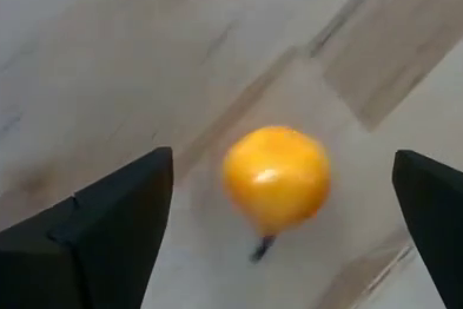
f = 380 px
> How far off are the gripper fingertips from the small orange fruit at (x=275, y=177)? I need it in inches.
Around 0.3 in
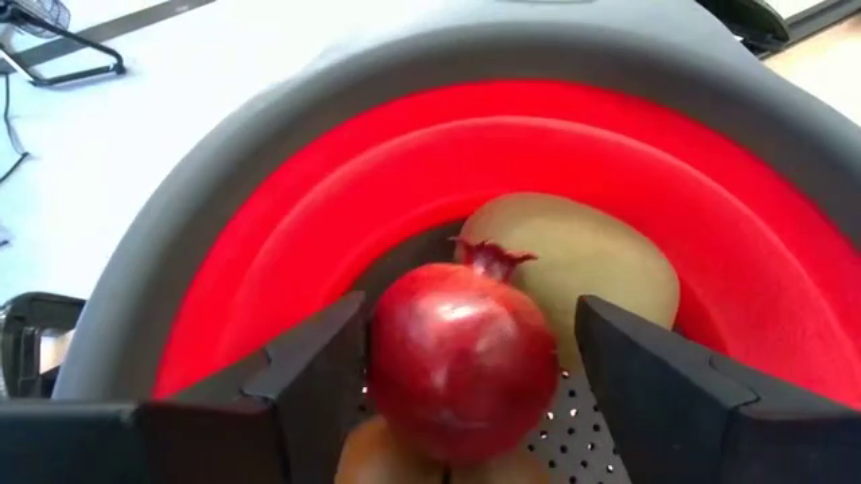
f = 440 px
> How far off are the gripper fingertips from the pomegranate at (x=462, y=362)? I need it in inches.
Around 0.9 in
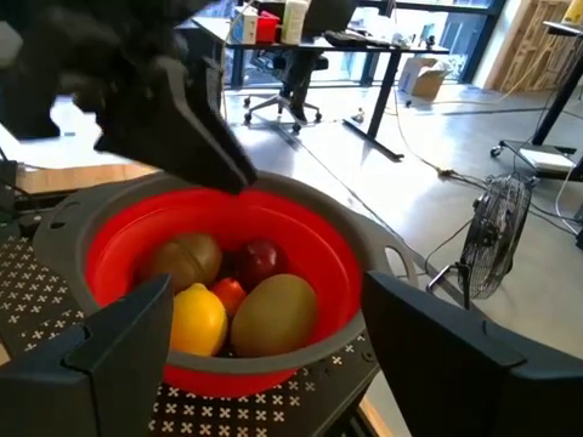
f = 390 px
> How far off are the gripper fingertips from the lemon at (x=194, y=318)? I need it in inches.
Around 5.9 in
